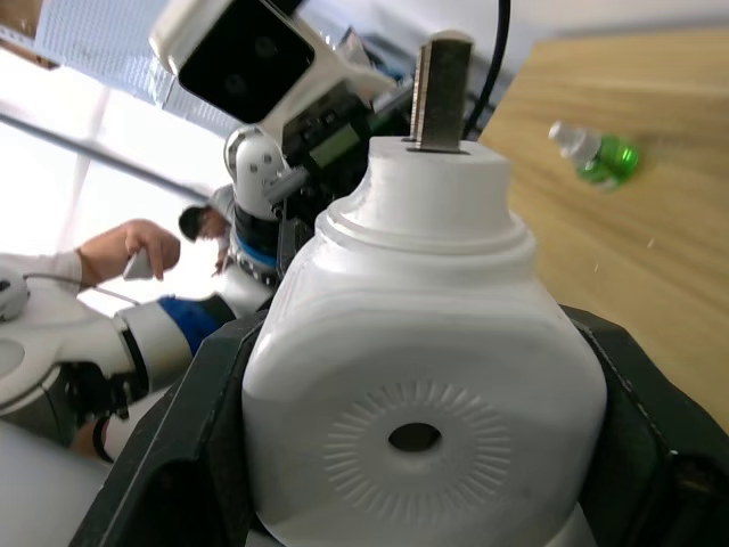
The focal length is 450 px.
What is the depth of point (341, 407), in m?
0.066
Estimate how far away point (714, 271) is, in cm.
31.0
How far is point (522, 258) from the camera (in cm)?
6.8
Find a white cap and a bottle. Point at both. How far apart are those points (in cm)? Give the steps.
White cap: at (581, 145), depth ~ 38.7 cm
Bottle: at (606, 160), depth ~ 39.7 cm
Difference in the image plane ~ 3.0 cm
Depth difference = 39.7 - 38.7 = 1.0 cm
Distance = sqrt(difference in the image plane**2 + depth difference**2) = sqrt(3.0**2 + 1.0**2) = 3.2 cm
